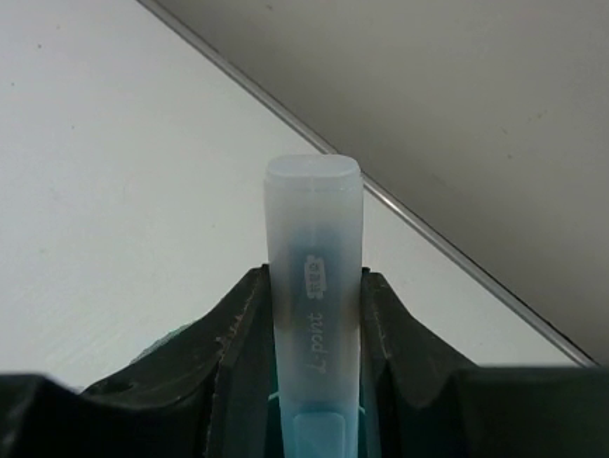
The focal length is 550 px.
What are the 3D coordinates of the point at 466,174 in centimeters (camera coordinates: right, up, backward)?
(14.3, 4.8, -47.6)

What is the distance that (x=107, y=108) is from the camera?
39.7 centimetres

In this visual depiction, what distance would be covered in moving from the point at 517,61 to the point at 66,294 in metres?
0.345

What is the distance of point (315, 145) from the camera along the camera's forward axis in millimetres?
481

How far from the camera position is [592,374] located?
0.033 meters

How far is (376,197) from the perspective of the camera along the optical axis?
493 mm

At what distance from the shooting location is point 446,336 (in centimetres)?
39.3

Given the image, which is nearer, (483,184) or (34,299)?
(34,299)

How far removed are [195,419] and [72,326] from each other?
0.249 meters

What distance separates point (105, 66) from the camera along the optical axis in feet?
1.384

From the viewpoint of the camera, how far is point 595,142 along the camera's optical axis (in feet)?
1.320

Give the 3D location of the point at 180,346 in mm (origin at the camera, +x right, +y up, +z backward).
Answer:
(-21, -20, -96)

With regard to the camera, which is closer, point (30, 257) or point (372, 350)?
point (372, 350)

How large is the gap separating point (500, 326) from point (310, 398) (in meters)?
0.309

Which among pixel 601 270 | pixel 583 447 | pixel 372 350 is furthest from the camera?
pixel 601 270

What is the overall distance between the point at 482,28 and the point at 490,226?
176 mm

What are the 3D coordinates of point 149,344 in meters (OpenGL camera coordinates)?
(-0.084, -0.063, -0.306)

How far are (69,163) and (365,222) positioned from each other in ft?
0.701

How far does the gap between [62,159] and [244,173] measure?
0.122m

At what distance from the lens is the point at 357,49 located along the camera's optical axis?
471 millimetres

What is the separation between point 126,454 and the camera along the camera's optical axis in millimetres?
52

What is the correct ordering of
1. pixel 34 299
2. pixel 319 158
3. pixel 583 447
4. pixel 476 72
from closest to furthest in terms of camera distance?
pixel 583 447, pixel 319 158, pixel 34 299, pixel 476 72

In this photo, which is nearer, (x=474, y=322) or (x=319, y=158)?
(x=319, y=158)
